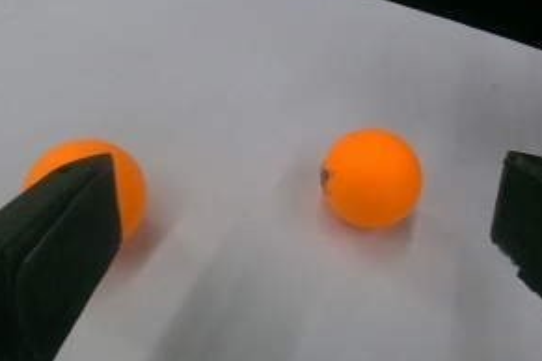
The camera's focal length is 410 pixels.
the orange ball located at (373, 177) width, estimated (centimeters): 3.8
